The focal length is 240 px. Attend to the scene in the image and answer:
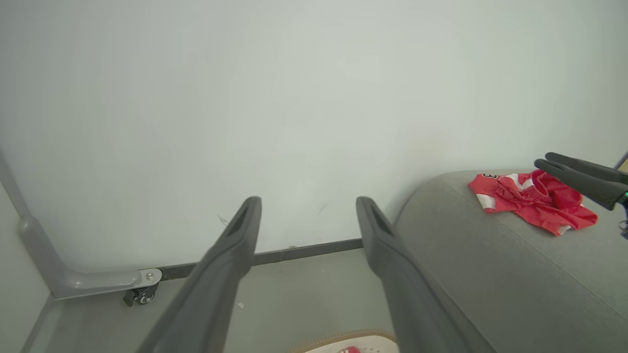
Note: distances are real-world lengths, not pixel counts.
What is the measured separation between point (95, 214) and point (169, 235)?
0.144 metres

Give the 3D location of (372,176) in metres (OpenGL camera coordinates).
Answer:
(0.165, -0.020, -0.668)

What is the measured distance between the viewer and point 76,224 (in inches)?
17.88

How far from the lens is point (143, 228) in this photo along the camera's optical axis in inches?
20.14

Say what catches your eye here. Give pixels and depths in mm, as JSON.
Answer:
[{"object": "seat", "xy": [491, 274], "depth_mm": 495}, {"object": "clothing", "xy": [532, 199], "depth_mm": 477}]

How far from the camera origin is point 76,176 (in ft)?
1.351

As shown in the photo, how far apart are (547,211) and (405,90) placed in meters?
0.398

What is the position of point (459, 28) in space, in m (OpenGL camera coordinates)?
(0.321, 0.308, -0.511)

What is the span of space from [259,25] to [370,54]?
222 millimetres

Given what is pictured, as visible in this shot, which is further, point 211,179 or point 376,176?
point 376,176

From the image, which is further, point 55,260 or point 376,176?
point 376,176

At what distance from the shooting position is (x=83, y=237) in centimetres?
47.2

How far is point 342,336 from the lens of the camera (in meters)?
0.418

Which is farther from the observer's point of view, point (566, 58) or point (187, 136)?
point (566, 58)

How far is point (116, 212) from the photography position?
471mm

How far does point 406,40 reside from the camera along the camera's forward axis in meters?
0.489

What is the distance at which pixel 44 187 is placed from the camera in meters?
0.400

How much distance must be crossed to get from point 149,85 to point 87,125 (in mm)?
122
